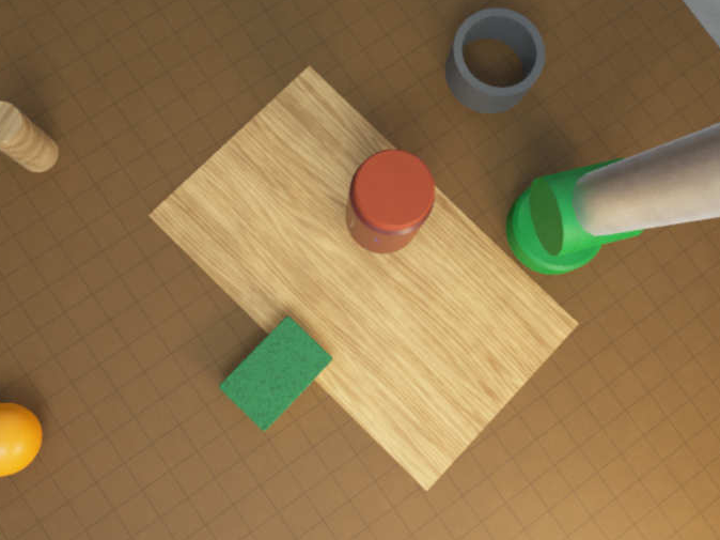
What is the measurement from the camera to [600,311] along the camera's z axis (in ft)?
2.36

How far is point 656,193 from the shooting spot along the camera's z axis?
455 millimetres

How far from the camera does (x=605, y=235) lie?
1.985 feet

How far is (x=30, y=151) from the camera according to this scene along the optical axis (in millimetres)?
655

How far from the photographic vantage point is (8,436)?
0.61 metres

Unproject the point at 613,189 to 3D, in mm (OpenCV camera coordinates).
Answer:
(186, -59, 512)

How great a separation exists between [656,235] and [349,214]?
0.33m

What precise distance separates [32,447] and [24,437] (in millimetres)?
14

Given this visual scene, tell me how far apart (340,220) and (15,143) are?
12.00 inches

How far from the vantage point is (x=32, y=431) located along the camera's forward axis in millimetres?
631

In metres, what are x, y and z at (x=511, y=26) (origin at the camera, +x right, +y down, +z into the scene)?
(0.155, -0.250, 0.721)

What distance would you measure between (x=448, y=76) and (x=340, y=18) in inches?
5.15

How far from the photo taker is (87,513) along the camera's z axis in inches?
26.01

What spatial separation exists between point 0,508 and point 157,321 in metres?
0.22

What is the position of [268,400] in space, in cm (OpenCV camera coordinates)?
(-8.6, 12.2, 66.0)

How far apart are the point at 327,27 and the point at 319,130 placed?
11.5 cm

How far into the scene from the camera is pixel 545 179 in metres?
0.61

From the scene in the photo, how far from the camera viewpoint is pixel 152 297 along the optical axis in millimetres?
694
